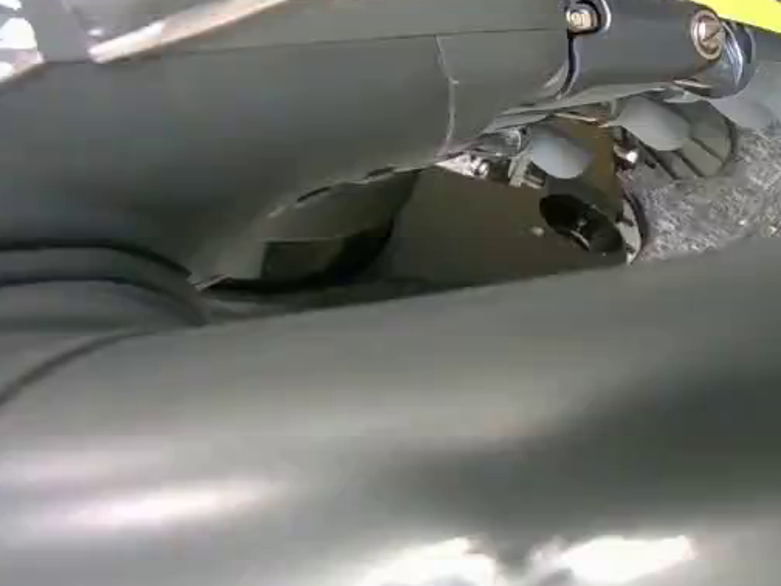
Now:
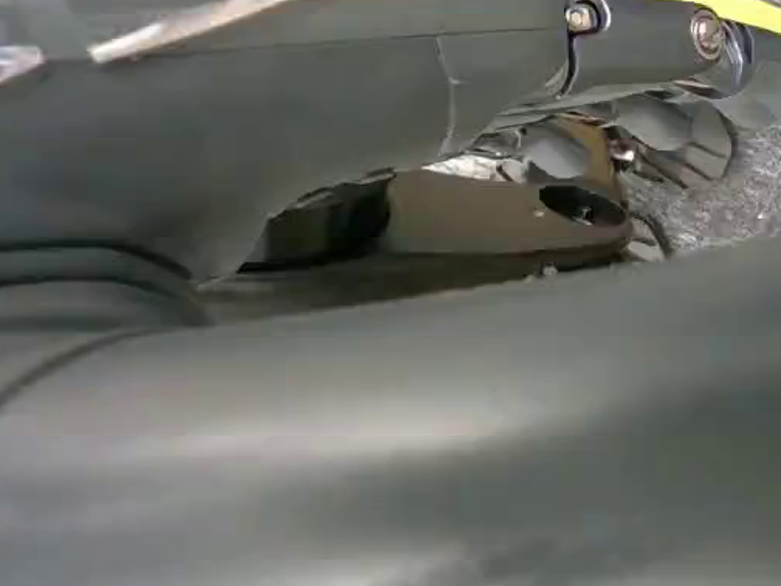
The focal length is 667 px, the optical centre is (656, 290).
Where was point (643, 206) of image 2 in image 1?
[631, 186]
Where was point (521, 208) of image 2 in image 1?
[520, 222]
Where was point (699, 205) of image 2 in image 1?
[685, 196]
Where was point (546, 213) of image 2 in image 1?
[544, 230]
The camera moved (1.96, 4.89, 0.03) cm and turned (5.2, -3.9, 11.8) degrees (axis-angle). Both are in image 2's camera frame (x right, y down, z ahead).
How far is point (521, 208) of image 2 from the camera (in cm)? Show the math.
Same point in image 1: (520, 222)
Lens distortion: small
Corrected for the turn = (520, 222) rotated by (-5.2, 3.9, -11.8) degrees = (562, 307)
Disparity in y = 307 - 208 = 99 px
Pixels from centre = 307 - 290 = 17 px
Depth = (focal length × move down - pixels from centre × move ahead) / disparity = (667 × 4.89 - 17 × 0.03) / 99 = (3261.63 - 0.51) / 99 = 3261.12 / 99 = 32.9 cm
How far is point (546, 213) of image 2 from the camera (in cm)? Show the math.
Same point in image 1: (544, 230)
Lens distortion: small
Corrected for the turn = (544, 230) rotated by (-5.2, 3.9, -11.8) degrees = (587, 310)
Disparity in y = 310 - 213 = 97 px
Pixels from centre = 310 - 290 = 20 px
Depth = (focal length × move down - pixels from centre × move ahead) / disparity = (667 × 4.89 - 20 × 0.03) / 97 = (3261.63 - 0.6) / 97 = 3261.03 / 97 = 33.6 cm
